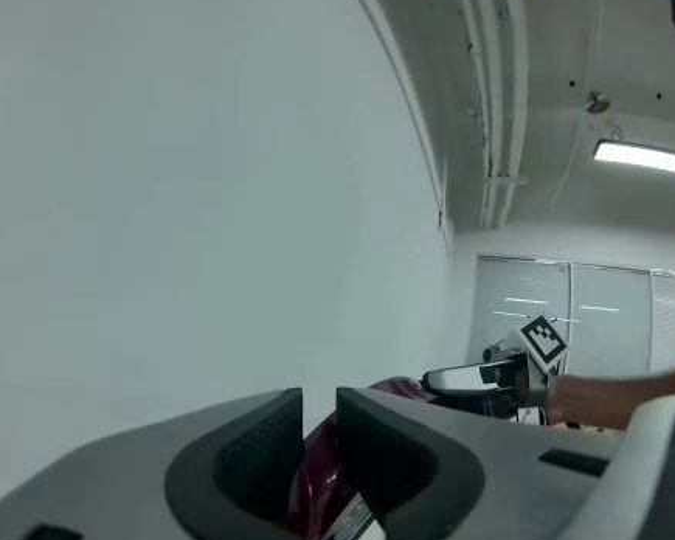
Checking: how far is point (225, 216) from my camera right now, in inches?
I'd estimate 9.3 inches.

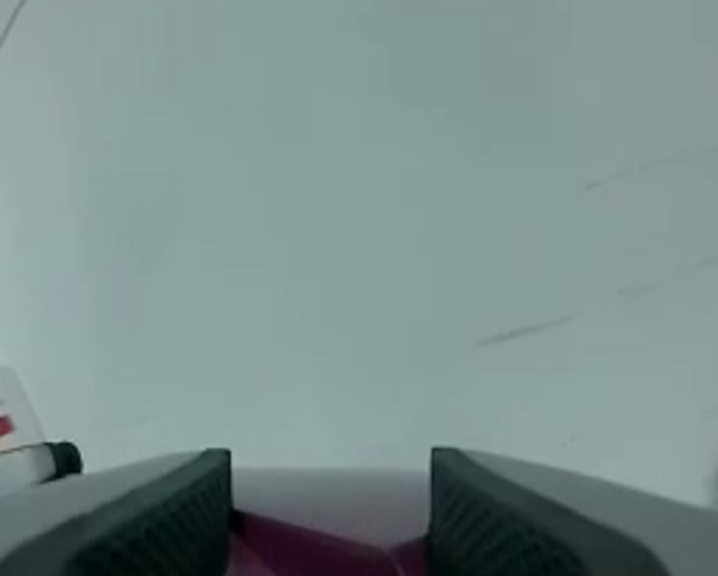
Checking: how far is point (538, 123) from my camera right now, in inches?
I'd estimate 14.9 inches.

